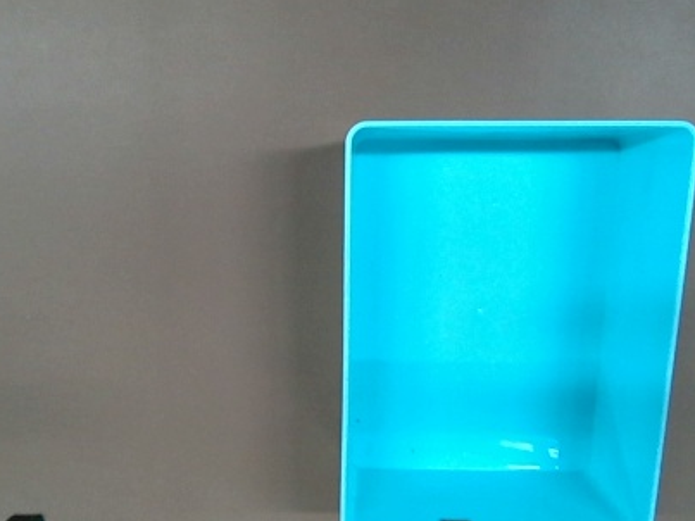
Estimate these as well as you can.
Question: Give me the range from the camera to the spot at column 335, row 471. Use cm.
Answer: Its depth is about 58.3 centimeters.

Question: Let me know the depth of the bin at pixel column 513, row 330. Use cm.
Answer: Looks like 57.3 centimeters.

Question: Tell me the distance from the viewpoint to the spot at column 262, row 56. Use cm.
Answer: 52.6 centimeters.

Question: Give the 3D distance separating the spot at column 449, row 349 and the bin at pixel column 513, row 330. Use cm.
Answer: About 5.5 centimeters apart.

Question: How far apart, point to point, are the spot at column 335, row 471 and the spot at column 209, row 347 (cm)?
Answer: approx 15.6 centimeters

